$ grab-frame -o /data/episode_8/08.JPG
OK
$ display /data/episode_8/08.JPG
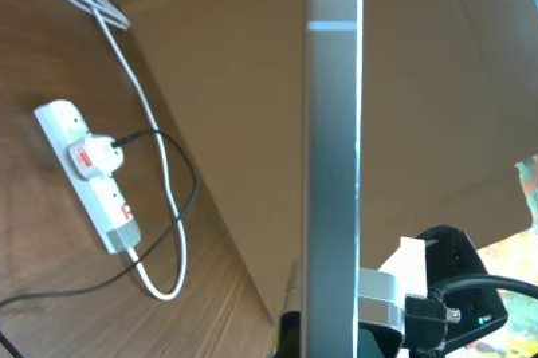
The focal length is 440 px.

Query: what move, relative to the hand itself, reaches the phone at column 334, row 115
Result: 1 mm to the right; 55 mm up; 8 mm back
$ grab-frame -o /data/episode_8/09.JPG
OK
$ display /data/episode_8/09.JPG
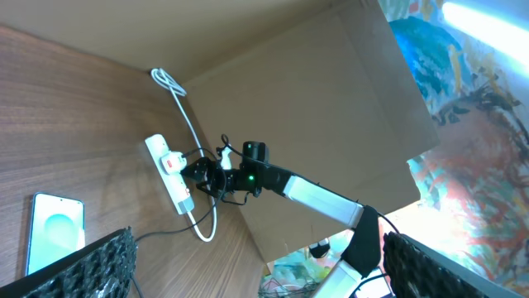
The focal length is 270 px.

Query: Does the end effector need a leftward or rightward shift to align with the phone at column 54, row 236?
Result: Left
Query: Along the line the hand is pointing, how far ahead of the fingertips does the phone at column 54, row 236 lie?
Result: Roughly 184 mm
